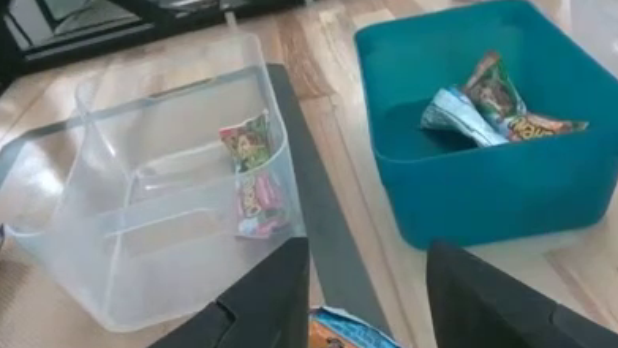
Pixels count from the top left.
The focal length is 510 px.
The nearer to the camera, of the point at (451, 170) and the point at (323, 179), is the point at (451, 170).
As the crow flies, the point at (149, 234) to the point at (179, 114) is 24.5 centimeters.
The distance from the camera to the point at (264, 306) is 7.5 centimeters.
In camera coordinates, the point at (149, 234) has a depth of 24.2 centimeters.
